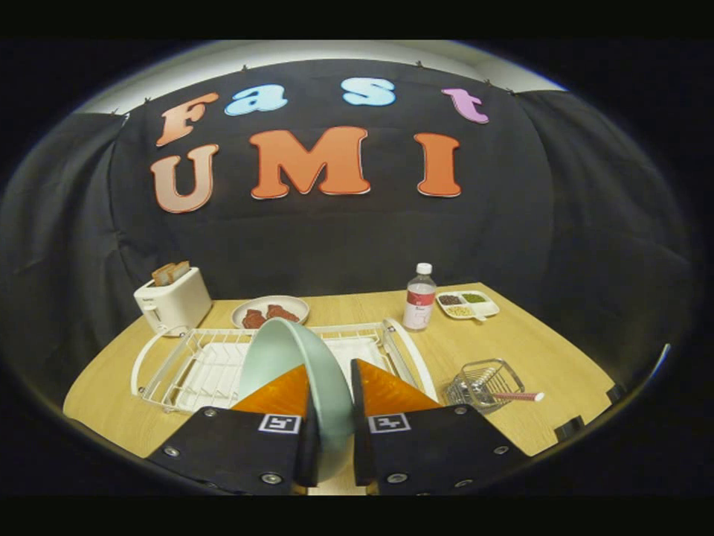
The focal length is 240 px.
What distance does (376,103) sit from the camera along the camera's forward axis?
0.584 m

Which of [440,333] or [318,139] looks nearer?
[440,333]

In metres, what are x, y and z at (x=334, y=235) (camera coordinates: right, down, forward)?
(-0.065, -0.110, 0.710)

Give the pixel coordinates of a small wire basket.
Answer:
(485, 381)

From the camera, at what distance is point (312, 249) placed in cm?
71.5

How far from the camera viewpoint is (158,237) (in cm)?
63.5

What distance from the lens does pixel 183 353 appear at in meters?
0.383

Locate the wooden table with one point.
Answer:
(553, 349)

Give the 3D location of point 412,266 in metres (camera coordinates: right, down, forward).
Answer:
(0.180, -0.005, 0.775)

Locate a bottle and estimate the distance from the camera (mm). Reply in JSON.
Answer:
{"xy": [419, 296], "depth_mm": 478}

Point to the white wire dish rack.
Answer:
[181,369]

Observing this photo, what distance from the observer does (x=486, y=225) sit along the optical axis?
757 millimetres

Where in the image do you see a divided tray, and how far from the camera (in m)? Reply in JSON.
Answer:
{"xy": [468, 303], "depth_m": 0.614}

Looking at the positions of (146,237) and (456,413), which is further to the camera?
(146,237)

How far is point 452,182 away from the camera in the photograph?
27.23 inches

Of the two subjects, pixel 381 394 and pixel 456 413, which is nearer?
pixel 456 413

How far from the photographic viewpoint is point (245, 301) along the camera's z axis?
671mm

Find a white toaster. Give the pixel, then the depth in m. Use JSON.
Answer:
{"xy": [173, 301], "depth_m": 0.419}

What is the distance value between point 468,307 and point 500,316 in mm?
99

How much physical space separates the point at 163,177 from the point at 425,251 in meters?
0.926

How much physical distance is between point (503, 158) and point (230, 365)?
1056 mm

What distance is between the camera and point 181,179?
0.586 meters

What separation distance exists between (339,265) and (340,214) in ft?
0.578
